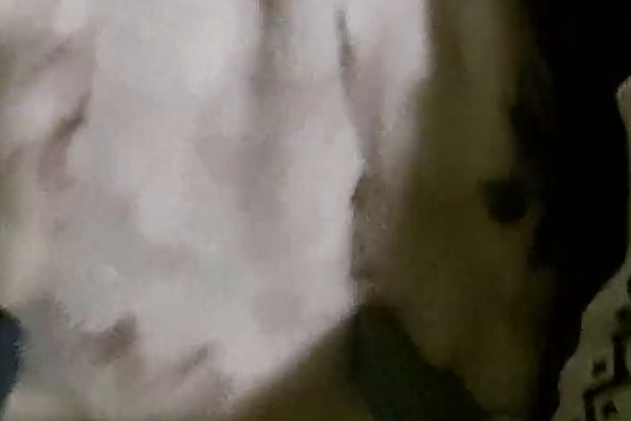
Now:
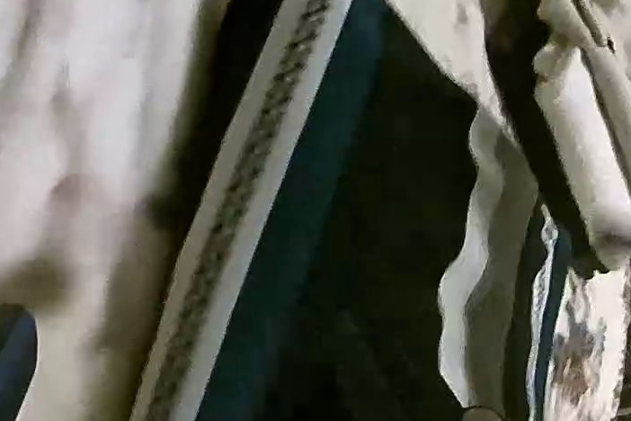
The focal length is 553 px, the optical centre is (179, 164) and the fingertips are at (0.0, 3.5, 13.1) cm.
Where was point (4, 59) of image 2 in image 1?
[253, 15]
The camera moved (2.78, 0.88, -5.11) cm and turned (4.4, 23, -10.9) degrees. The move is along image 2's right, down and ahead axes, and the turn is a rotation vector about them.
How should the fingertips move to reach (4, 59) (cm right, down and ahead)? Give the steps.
Same point in image 1: (253, 15)
Lens distortion: too large to triangulate
Depth by eye ≈ 14.8 cm
Right of the camera ≈ -4.9 cm
Down from the camera ≈ -2.9 cm
Offset = (right, down, depth) - fingertips = (-4.9, -2.9, 14.8) - (0.0, 3.5, 13.1) = (-4.9, -6.4, 1.7) cm
Is that point where the fingertips would close? no
